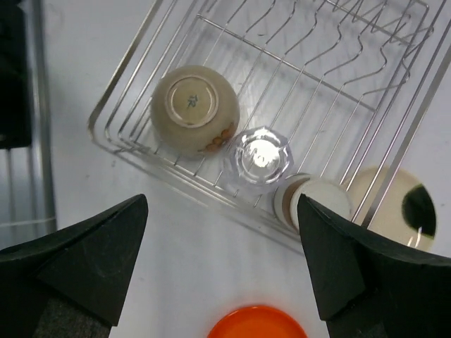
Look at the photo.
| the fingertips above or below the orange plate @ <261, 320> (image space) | above |
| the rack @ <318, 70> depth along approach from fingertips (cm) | 28.3 |
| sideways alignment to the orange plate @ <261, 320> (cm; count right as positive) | 4.6 |
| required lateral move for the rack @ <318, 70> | right |
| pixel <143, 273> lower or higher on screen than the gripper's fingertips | lower |
